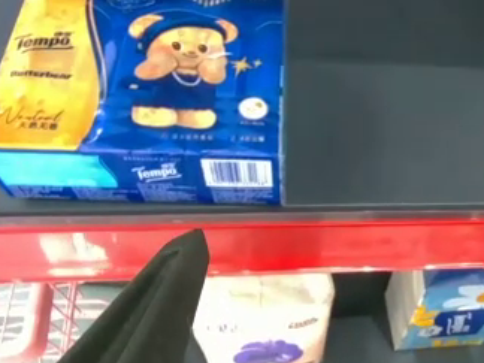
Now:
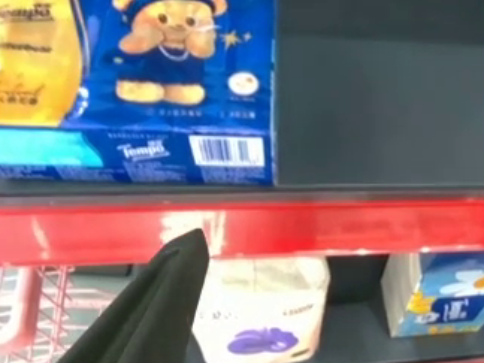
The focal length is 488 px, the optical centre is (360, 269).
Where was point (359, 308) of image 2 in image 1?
[363, 322]
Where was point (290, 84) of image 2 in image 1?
[297, 107]
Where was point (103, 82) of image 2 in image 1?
[120, 108]
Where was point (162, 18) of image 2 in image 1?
[175, 46]
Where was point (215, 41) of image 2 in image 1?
[226, 67]
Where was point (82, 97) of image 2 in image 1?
[99, 122]
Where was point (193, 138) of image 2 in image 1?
[204, 160]
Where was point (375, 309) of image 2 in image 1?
[379, 323]
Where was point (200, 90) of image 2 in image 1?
[212, 115]
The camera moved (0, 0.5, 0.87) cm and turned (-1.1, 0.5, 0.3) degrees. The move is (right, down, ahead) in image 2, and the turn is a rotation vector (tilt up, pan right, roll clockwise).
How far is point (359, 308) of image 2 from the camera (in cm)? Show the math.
In image 1: (363, 322)
Lens distortion: small
Without the rotation = (363, 322) rotated by (1.1, -0.5, -0.3) degrees = (359, 313)
Parallax in y = 313 - 308 = 5 px, too small to triangulate
Estimated depth: about 71.9 cm
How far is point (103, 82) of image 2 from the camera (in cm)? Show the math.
In image 1: (120, 108)
Lens distortion: small
Without the rotation = (120, 108) rotated by (1.1, -0.5, -0.3) degrees = (112, 98)
Parallax in y = 98 - 82 = 16 px
Pixels from centre = 98 - 269 = -171 px
Depth = (focal length * move down - pixels from centre * move ahead) / parallax = (488 * 0.5 - (-171) * 0.87) / 16 = (244 - (-148.77)) / 16 = 392.77 / 16 = 24.5 cm
